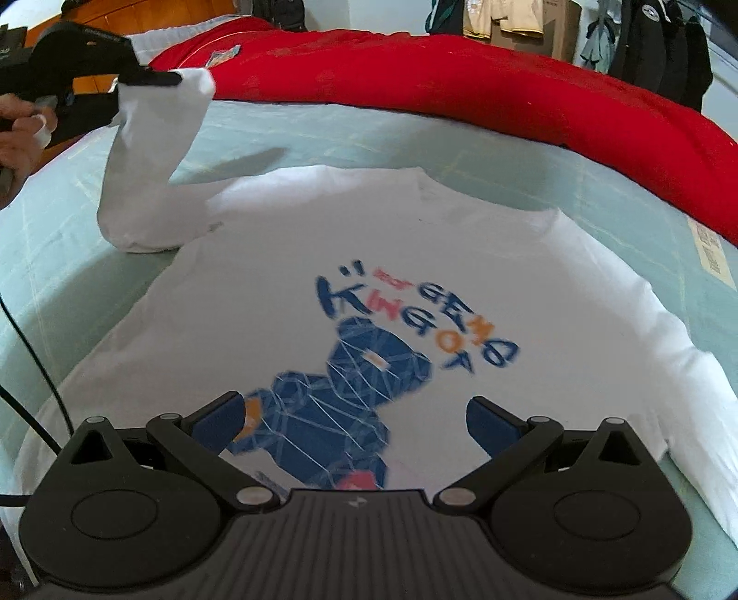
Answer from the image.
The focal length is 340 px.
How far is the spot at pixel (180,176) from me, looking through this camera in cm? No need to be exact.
44 cm from the camera.

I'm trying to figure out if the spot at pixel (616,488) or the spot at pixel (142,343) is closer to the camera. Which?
The spot at pixel (616,488) is the nearer one.

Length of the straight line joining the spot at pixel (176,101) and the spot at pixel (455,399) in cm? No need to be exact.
Approximately 32 cm.

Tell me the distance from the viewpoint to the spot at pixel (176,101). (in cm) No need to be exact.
Around 23 cm.

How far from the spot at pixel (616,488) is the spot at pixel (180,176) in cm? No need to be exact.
Looks like 57 cm.

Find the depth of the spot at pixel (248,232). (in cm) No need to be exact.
Depth: 32 cm.

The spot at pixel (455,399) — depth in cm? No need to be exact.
It's about 20 cm away.

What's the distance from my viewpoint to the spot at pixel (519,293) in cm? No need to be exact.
Estimated at 25 cm.

